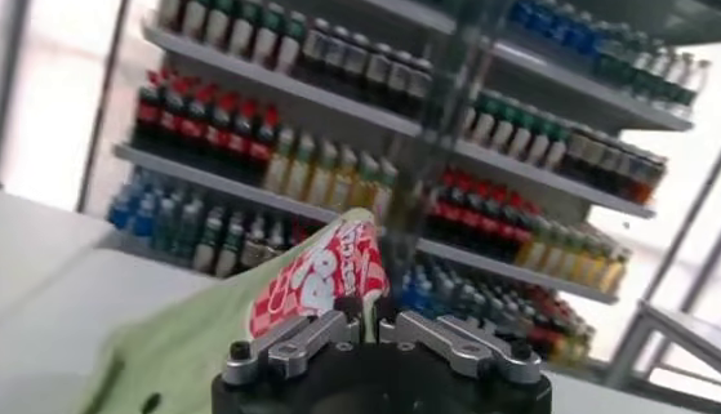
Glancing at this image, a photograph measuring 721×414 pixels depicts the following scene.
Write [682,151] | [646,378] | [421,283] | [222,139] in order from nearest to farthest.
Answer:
1. [222,139]
2. [421,283]
3. [682,151]
4. [646,378]

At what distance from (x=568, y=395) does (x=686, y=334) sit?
100.7cm

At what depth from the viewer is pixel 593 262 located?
164.2cm

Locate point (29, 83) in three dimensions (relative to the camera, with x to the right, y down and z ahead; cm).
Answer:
(-148.3, -55.3, 180.9)

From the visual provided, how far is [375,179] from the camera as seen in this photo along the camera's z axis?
57.06 inches

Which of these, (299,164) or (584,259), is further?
(584,259)

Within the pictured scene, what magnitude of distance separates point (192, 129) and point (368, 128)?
0.69 metres

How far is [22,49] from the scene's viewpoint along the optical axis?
1.77 metres

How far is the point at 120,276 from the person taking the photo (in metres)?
0.50

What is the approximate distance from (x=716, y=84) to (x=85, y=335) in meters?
2.76

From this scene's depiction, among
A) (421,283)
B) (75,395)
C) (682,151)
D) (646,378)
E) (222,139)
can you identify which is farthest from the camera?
(646,378)

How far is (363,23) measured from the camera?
5.042ft

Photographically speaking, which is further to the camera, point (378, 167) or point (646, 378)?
point (646, 378)

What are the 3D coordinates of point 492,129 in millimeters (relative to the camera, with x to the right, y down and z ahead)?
(458, -270, 1504)

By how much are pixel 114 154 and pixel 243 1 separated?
0.61 metres

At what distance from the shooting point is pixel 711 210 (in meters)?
2.38

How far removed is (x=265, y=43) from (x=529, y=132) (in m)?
0.94

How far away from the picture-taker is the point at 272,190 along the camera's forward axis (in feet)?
4.50

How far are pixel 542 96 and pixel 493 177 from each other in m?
0.37

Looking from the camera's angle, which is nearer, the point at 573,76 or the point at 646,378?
the point at 573,76

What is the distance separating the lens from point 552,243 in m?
1.59

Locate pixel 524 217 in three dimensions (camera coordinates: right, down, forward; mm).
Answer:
(589, 37, 1562)

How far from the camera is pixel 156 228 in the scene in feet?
4.33
